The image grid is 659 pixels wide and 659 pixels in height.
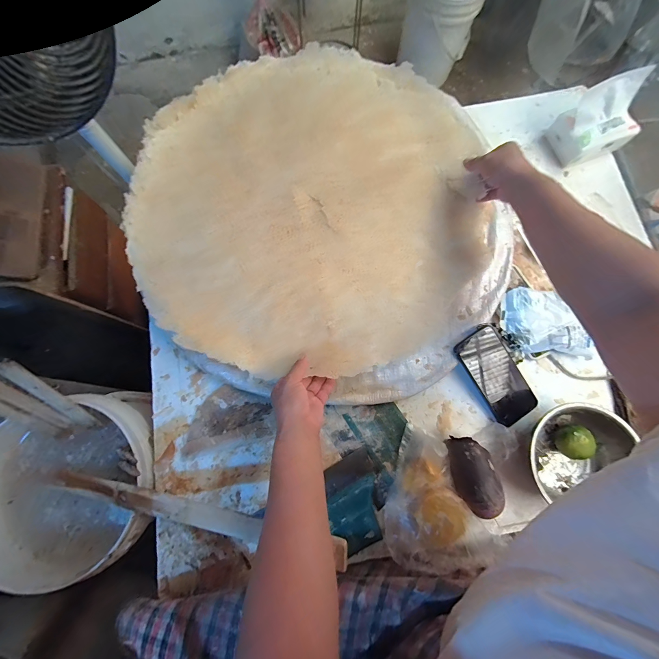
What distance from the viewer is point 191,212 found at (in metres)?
0.527

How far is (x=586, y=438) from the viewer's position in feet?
1.484

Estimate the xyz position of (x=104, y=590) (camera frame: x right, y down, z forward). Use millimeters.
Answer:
(-386, 448, 511)

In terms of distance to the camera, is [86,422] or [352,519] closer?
[352,519]

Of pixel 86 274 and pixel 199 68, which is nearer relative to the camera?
pixel 86 274

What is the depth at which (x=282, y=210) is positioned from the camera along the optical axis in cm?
53.0

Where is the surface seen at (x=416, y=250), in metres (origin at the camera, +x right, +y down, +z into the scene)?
(0.149, -0.136, 0.509)

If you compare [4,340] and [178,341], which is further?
[4,340]

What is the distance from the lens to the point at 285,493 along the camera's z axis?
29.9 cm

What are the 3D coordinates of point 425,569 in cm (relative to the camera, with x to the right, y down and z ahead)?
(13.2, 32.8, 40.8)

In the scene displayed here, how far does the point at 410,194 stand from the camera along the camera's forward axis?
0.523m

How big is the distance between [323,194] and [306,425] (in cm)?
39.5

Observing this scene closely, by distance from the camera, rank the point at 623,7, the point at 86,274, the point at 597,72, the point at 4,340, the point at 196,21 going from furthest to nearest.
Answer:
the point at 196,21, the point at 597,72, the point at 623,7, the point at 86,274, the point at 4,340

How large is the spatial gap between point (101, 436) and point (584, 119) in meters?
1.042

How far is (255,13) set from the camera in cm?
124.8

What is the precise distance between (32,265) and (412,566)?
1050 mm

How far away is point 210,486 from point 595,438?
2.014 ft

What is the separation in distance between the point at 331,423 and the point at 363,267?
26.9 cm

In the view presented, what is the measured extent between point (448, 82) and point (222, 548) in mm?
2023

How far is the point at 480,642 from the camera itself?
20.0cm

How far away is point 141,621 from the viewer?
0.387 m

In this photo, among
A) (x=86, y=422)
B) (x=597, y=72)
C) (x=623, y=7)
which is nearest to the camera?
(x=86, y=422)

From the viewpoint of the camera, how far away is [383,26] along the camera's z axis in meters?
1.565
